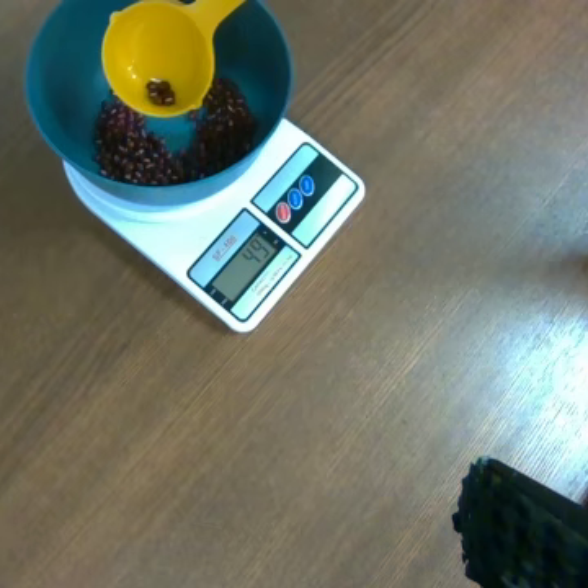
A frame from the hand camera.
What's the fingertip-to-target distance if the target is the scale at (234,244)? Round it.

30 centimeters

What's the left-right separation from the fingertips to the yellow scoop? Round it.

4 centimeters left

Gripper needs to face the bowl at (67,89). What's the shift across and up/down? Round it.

11 centimeters left, then 4 centimeters up

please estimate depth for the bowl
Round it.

37 centimeters

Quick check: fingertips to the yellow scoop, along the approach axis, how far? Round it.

28 centimeters

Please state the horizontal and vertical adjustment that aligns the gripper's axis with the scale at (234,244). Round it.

1 centimeter right, then 7 centimeters down

